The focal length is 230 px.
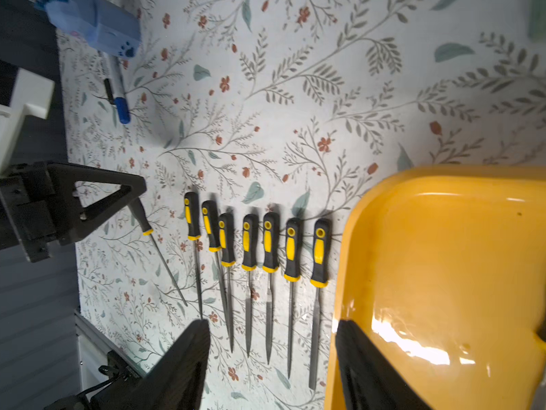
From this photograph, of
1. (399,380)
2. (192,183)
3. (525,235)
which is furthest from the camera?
(192,183)

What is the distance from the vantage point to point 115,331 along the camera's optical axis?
512mm

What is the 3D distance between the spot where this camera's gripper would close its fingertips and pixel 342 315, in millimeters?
79

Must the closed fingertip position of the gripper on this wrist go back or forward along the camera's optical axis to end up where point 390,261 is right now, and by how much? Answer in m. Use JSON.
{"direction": "forward", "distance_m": 0.096}

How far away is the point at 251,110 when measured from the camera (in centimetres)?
25.7

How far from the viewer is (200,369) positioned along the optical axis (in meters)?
0.09

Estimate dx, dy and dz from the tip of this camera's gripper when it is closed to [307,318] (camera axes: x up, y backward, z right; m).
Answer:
(-0.064, -0.149, 0.035)

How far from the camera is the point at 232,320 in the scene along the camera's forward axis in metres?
0.31

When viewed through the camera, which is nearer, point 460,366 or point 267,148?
point 460,366

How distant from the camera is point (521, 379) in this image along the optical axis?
6.14 inches

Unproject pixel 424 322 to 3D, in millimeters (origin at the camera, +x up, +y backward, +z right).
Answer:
(-88, -184, 122)

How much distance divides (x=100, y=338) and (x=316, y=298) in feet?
1.96

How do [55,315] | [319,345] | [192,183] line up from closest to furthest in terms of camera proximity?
[319,345] < [192,183] < [55,315]

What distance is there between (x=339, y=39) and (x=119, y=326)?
61.8 centimetres

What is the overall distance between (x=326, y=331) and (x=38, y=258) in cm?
25.9

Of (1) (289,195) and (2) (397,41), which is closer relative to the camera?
(2) (397,41)

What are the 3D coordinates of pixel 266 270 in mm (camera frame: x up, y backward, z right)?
(-66, -253, -7)

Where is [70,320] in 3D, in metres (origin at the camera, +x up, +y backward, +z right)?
(-0.293, -0.633, -0.551)

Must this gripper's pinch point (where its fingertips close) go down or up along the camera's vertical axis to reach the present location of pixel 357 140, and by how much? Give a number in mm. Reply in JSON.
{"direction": "up", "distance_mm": 102}

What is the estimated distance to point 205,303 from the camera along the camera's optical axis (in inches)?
13.11

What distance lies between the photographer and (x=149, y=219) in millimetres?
390

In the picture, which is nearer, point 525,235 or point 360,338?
point 360,338

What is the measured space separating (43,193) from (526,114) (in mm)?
353

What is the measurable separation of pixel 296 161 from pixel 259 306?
167 mm

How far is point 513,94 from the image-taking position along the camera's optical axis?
145mm

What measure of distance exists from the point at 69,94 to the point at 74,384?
0.73 m

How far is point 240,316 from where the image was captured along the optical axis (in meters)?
0.30
